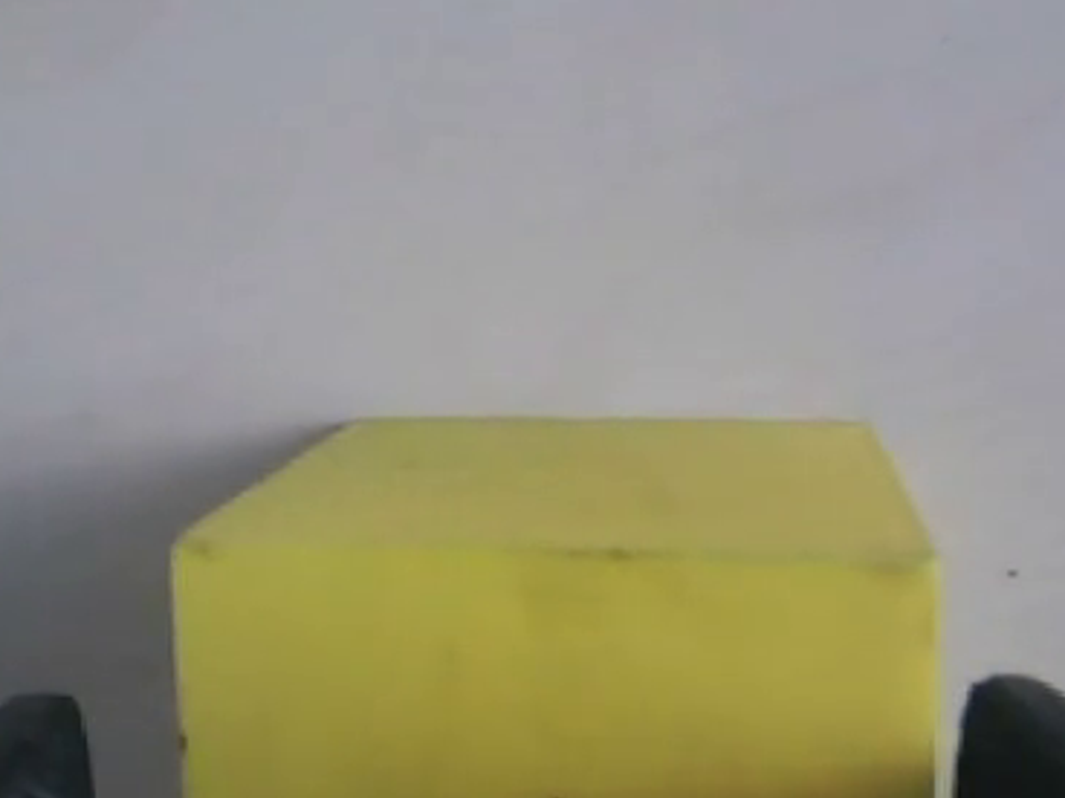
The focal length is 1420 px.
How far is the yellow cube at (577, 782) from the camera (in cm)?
11.1
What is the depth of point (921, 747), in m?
0.106
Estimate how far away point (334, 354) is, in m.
0.176
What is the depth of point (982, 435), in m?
0.163
